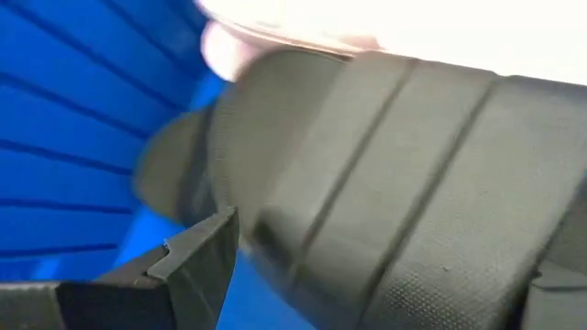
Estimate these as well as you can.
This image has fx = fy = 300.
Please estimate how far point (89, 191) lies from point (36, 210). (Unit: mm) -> 30 millimetres
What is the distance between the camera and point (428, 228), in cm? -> 8.7 centimetres
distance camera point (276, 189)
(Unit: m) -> 0.118 metres
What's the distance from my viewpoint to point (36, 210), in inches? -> 6.7 inches
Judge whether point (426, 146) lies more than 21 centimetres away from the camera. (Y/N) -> N
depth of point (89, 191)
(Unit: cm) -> 19.6 centimetres
